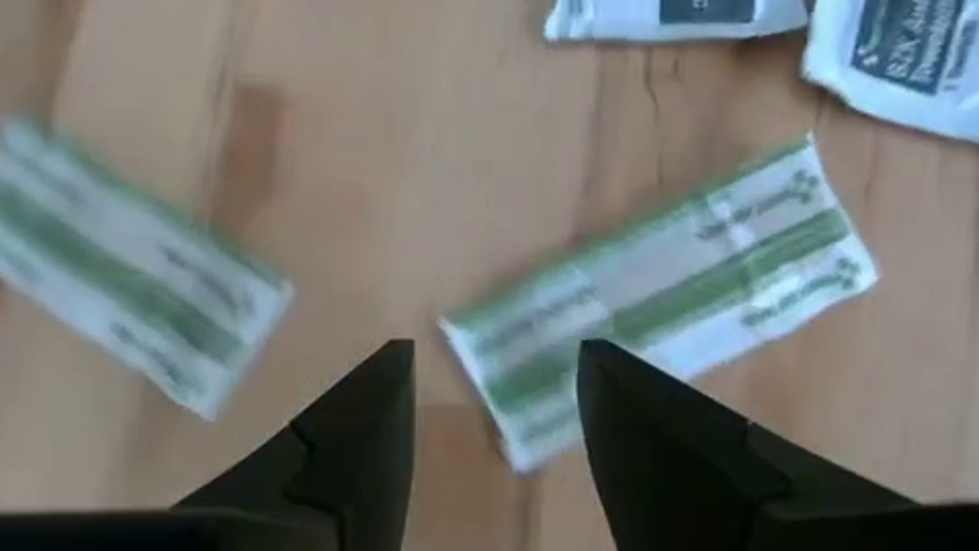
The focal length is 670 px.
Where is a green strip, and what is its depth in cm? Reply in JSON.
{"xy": [128, 283], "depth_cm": 14.6}
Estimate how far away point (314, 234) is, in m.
0.147
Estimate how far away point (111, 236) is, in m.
0.149
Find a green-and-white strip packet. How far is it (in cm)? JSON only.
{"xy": [709, 279], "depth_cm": 13.6}
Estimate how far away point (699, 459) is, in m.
0.066
